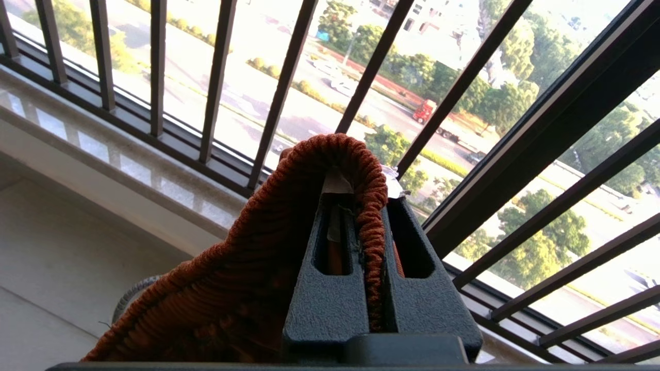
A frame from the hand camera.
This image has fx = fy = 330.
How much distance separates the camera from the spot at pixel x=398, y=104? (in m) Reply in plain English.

The camera is separated from the spot at pixel x=398, y=104 by 0.615 m.

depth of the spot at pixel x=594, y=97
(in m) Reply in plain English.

Looking through the camera, the spot at pixel x=594, y=97 is about 0.492 m away.

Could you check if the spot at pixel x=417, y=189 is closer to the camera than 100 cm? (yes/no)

yes

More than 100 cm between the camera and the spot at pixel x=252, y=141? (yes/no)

no

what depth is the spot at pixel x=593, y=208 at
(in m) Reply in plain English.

The range from the camera to the spot at pixel x=593, y=208 is 0.619 m.

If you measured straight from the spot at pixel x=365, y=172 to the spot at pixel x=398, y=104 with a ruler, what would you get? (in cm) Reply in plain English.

The spot at pixel x=398, y=104 lies at a distance from the spot at pixel x=365, y=172 of about 54.2 cm.

